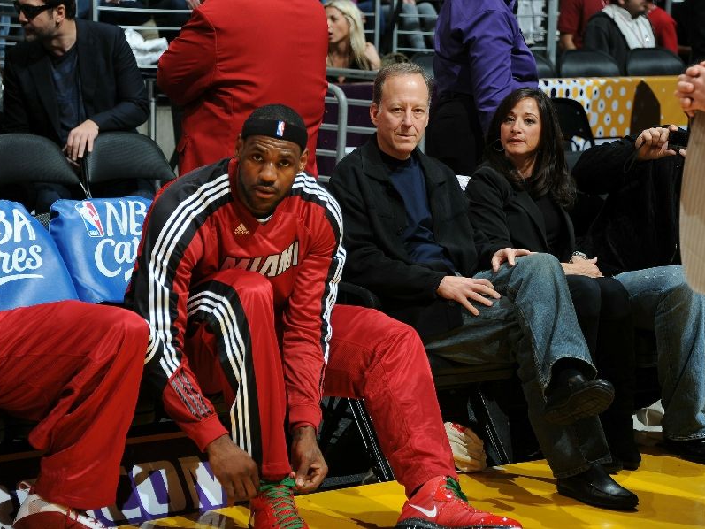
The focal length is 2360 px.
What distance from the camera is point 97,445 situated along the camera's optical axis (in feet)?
21.1

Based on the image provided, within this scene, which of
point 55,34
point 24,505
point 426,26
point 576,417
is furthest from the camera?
point 426,26

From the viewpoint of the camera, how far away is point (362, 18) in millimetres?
14696

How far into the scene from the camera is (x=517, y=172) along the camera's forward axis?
9.57 metres

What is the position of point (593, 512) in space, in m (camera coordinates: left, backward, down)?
(-0.81, -7.93, 0.83)

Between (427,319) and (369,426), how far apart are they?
44 cm

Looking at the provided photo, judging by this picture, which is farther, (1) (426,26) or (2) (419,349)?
(1) (426,26)

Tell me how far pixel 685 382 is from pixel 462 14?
2507 mm

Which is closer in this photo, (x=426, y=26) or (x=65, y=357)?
(x=65, y=357)

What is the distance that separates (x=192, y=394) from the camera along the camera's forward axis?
263 inches

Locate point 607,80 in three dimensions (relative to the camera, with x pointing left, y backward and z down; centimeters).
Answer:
(-164, -1520, -118)

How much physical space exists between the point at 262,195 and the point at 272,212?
27 centimetres

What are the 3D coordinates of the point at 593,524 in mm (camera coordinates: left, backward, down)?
(-789, -7719, 848)

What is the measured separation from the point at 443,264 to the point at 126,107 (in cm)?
245

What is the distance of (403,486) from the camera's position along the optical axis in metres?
8.05

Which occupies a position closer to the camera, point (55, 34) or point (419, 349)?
point (419, 349)

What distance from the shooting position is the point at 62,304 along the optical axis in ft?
22.2

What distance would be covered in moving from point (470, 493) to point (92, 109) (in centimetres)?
322

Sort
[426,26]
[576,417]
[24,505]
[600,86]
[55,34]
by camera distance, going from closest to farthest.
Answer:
1. [24,505]
2. [576,417]
3. [55,34]
4. [600,86]
5. [426,26]

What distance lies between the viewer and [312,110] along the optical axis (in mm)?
9788

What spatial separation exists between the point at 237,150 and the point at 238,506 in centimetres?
128

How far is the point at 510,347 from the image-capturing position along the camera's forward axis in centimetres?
843

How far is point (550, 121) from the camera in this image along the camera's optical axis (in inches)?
376
